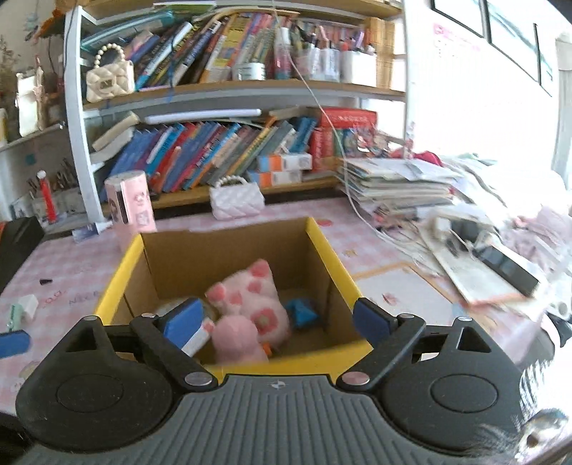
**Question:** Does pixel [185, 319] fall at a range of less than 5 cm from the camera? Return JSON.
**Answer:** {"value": false}

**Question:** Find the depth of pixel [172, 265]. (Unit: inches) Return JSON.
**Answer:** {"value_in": 13.9}

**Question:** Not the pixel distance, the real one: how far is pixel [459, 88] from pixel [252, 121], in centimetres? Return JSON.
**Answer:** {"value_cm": 120.3}

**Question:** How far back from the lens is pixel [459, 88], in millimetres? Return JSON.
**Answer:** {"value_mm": 1017}

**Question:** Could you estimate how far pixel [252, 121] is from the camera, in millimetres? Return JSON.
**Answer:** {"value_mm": 698}

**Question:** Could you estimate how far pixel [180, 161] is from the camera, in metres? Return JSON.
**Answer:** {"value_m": 0.677}

